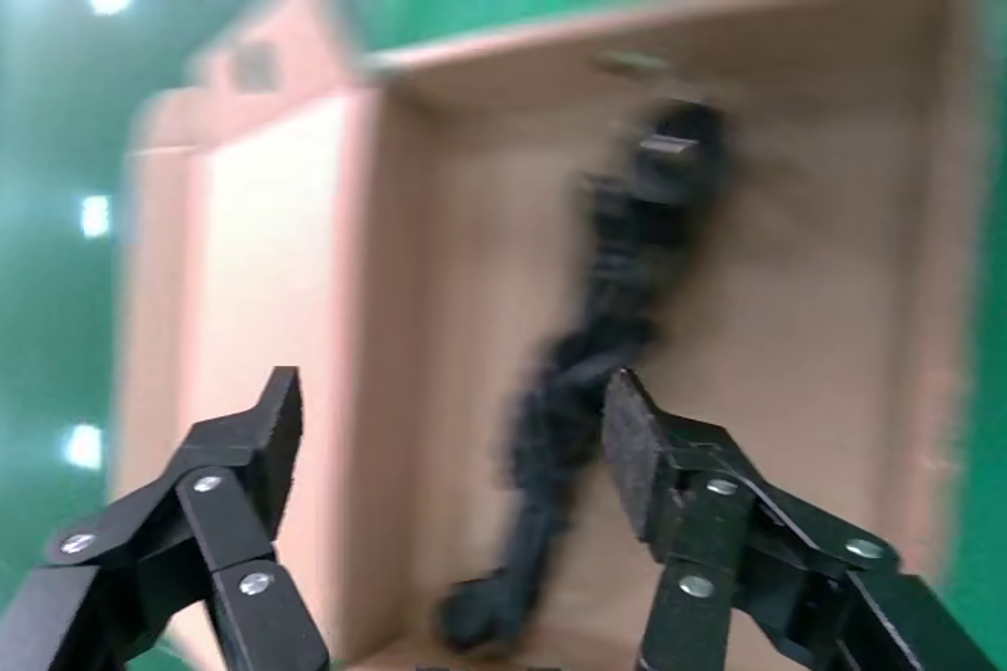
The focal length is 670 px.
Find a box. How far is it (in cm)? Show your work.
Location: (361, 244)
Opposite edges: (124, 339), (963, 339)
Size in pixels = 963 − 124 = 839 px
Physical size ≈ 35.6 cm
Distance = focal length × physical size ÷ size in pixels = 670 × 35.6 ÷ 839 = 28.4 cm
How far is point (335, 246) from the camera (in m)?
0.27
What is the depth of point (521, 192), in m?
0.28
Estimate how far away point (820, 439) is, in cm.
21.9
